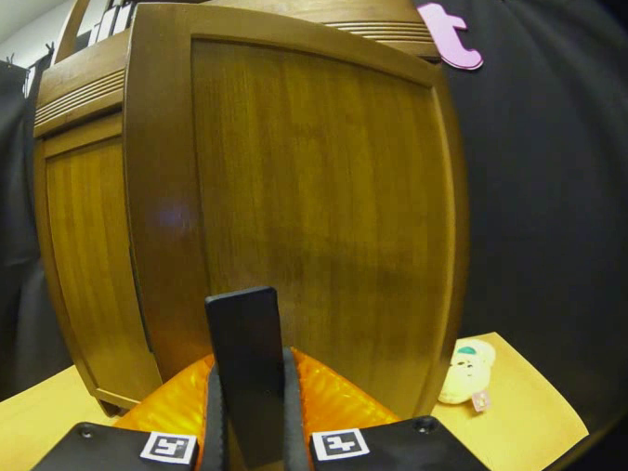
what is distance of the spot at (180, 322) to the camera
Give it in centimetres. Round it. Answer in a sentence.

I'd say 13 cm.

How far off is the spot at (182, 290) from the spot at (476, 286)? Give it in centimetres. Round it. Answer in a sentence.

It comes to 80 cm.

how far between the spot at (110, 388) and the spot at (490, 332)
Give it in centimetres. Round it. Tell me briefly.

95 cm or so.

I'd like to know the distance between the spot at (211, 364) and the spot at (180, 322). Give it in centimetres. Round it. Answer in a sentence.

The distance is about 3 cm.

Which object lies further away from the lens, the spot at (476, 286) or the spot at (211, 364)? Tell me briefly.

The spot at (476, 286), by depth.

